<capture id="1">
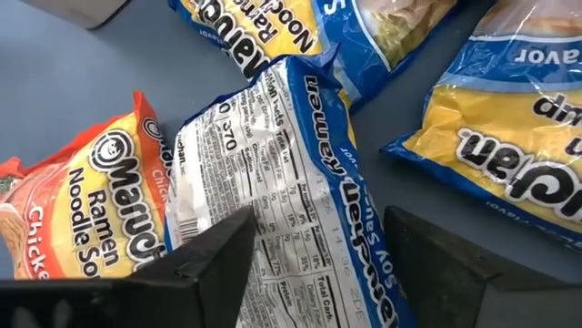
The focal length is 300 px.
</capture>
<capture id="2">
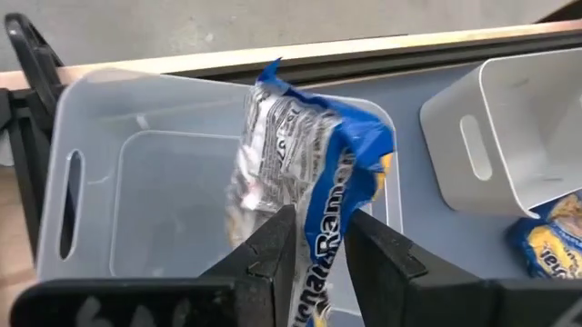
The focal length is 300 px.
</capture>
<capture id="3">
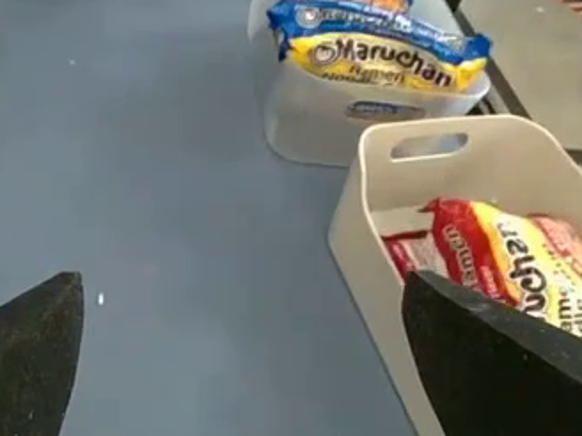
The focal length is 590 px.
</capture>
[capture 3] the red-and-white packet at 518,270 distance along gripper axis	0.15 metres
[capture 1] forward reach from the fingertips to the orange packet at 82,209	0.03 metres
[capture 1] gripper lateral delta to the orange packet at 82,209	Left by 0.11 metres
